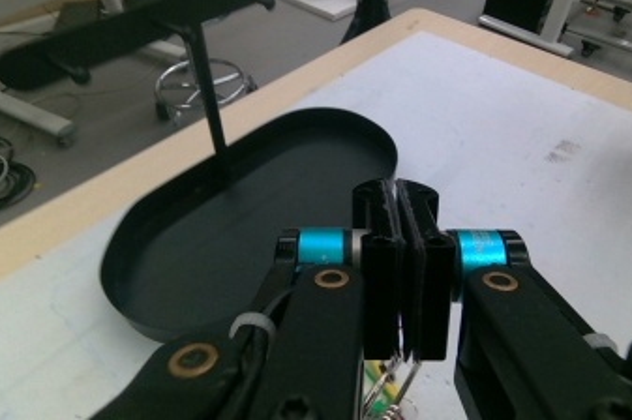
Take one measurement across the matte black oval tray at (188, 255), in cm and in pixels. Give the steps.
Actual size: about 29.9 cm
Opposite edges: (115, 305), (379, 129)
Apparent size = sqrt((379 - 115)^2 + (305 - 129)^2) = 317 px
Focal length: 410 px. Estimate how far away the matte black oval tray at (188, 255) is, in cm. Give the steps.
Depth = focal length * actual size / apparent size = 410 * 29.9 / 317 = 38.7 cm
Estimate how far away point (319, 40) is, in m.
2.020
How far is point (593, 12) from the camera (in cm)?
237.8
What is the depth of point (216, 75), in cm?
164.7
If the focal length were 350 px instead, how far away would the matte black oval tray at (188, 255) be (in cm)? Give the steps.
Depth = focal length * actual size / apparent size = 350 * 29.9 / 317 = 33.0 cm
